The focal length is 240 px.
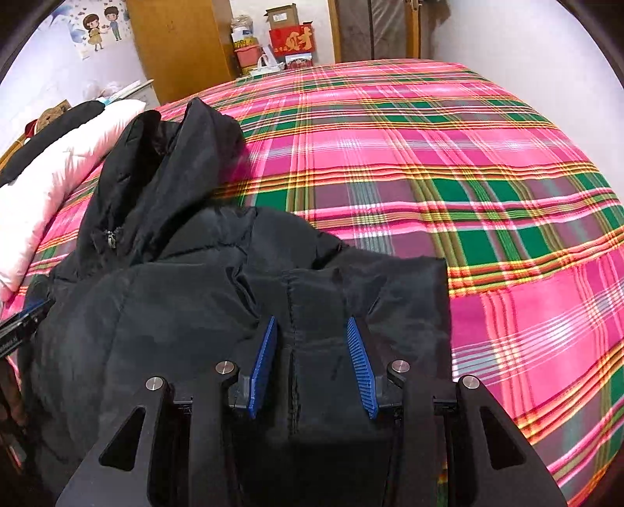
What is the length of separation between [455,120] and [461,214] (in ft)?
0.817

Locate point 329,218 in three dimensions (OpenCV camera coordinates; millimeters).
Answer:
(18, -40, 215)

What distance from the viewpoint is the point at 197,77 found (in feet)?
4.714

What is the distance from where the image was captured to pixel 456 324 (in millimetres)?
143

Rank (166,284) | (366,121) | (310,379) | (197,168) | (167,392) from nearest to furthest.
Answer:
(167,392), (310,379), (166,284), (197,168), (366,121)

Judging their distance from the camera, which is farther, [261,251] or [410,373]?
[261,251]

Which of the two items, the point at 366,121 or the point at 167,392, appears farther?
the point at 366,121

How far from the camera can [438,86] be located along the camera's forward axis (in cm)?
40.7

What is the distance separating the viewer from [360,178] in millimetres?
243

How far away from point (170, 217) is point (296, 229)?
4.17 inches

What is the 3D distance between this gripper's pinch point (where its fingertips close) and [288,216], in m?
0.082

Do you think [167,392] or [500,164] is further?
[500,164]

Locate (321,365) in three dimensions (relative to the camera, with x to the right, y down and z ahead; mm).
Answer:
(6, 55, 119)

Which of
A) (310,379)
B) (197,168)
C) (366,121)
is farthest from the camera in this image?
(366,121)

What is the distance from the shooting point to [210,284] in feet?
0.478

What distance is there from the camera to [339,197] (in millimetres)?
229

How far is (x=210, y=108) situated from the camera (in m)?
0.201

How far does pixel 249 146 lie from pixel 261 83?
52.8 cm

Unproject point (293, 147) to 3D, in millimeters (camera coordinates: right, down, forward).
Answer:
(-23, -159, 303)

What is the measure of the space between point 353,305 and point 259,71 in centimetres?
228.0

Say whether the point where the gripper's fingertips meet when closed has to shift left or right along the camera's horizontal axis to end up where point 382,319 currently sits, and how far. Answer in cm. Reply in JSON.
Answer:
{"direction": "right", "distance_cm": 3.9}

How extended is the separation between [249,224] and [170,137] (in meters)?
0.276

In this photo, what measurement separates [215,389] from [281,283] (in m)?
0.085

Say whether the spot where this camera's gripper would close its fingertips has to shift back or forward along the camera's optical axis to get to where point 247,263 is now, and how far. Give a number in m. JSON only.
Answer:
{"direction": "forward", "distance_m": 0.029}

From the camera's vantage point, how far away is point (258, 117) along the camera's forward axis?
0.405 m

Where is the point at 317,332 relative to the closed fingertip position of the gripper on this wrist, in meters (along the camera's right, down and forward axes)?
(0.003, 0.002, 0.000)

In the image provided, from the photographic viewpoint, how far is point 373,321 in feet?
0.411
